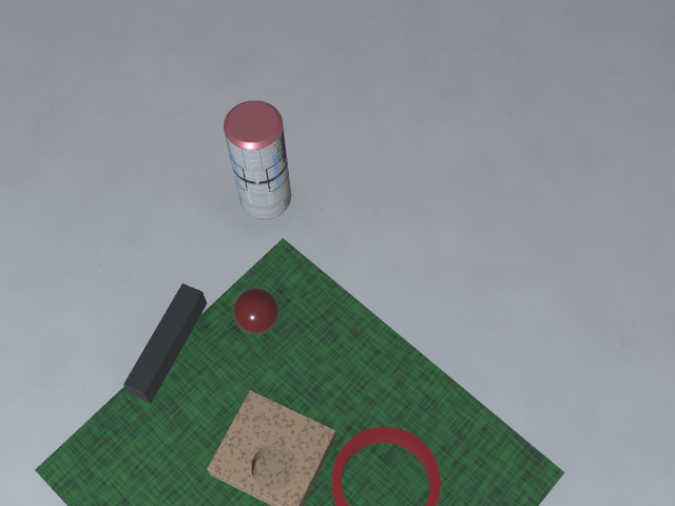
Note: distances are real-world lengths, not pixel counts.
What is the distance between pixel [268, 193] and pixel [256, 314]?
Around 12.2 cm.

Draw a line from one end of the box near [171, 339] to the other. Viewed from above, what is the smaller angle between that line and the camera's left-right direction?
Around 66 degrees.

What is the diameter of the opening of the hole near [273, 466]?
Around 3.9 cm.

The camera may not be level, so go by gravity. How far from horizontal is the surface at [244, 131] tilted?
Around 0 degrees.

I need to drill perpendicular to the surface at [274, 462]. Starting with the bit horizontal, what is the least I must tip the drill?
Around 90 degrees.

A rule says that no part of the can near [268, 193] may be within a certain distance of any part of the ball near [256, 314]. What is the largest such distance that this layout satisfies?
Around 8.7 cm.

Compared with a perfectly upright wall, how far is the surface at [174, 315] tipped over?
Around 90 degrees.

